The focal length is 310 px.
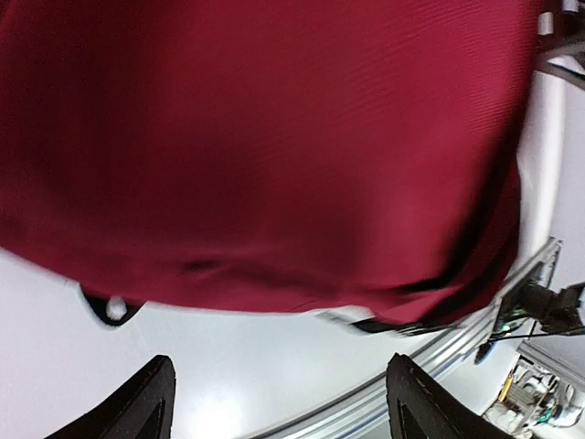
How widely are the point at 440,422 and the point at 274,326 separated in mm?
176

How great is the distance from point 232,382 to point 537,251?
61.7 cm

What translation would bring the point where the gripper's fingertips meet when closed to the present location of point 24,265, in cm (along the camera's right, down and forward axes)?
(-15.0, -2.2, 4.0)

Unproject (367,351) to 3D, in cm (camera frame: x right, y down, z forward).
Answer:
(8.5, 14.0, 28.8)

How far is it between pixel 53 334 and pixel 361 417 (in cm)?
33.0

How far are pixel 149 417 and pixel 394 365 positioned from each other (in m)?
0.079

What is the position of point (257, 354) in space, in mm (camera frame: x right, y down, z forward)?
(-21, 109, 224)

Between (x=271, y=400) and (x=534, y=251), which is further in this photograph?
(x=534, y=251)

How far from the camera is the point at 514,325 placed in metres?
0.452

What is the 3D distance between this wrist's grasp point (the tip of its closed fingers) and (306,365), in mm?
180

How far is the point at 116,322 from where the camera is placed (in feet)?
0.549

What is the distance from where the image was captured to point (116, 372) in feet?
0.574

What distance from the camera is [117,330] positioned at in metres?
0.169

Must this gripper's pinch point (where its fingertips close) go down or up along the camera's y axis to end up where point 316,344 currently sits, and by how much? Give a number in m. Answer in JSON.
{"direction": "down", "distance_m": 0.059}

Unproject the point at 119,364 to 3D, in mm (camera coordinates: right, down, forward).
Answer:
(-113, 103, 175)

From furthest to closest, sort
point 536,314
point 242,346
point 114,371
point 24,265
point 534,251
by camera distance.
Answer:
point 534,251, point 536,314, point 242,346, point 114,371, point 24,265

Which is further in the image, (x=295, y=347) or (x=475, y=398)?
(x=475, y=398)

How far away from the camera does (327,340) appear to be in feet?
0.833

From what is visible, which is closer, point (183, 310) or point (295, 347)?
point (183, 310)

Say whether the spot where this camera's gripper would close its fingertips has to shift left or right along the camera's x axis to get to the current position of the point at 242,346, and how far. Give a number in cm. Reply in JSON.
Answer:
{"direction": "left", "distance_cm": 3.1}

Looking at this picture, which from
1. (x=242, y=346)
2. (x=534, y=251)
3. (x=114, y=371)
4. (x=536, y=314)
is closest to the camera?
(x=114, y=371)

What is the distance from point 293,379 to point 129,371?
141 millimetres

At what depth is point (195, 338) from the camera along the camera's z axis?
0.642ft

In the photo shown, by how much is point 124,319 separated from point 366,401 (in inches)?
11.00

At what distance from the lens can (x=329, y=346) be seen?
0.845ft

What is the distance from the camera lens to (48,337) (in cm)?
14.8

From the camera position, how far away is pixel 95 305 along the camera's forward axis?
0.158 meters
